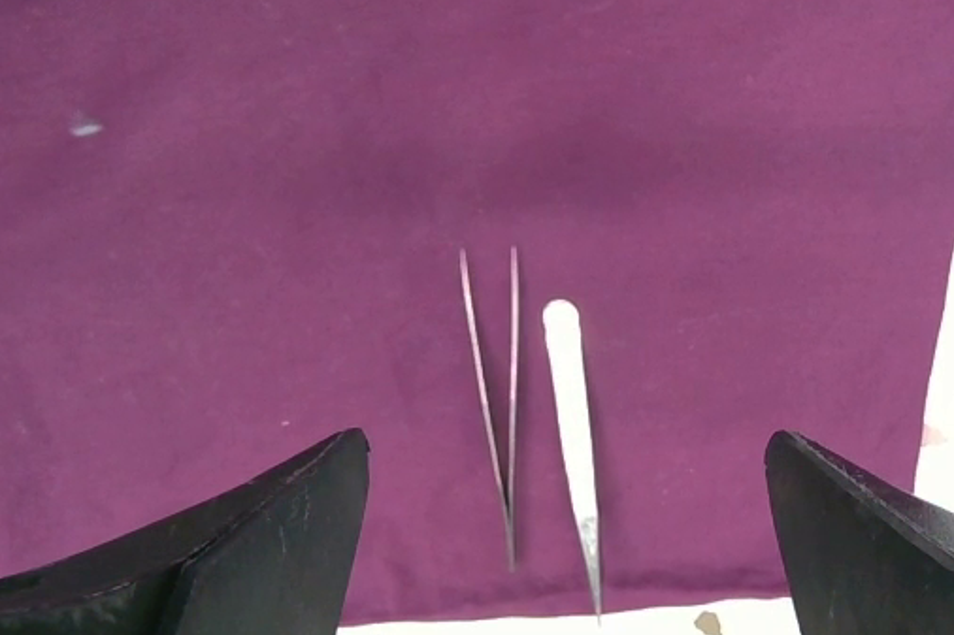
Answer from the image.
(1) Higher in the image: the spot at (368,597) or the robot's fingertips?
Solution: The robot's fingertips are higher in the image.
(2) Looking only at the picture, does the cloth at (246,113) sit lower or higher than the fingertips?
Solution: In the picture, the cloth at (246,113) appears higher than the fingertips.
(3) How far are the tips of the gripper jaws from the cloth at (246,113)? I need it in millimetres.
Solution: 137 mm.
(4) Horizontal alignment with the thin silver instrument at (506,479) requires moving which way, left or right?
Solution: Should be left.
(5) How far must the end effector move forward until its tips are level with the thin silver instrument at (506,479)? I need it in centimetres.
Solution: Estimated 5.8 cm.
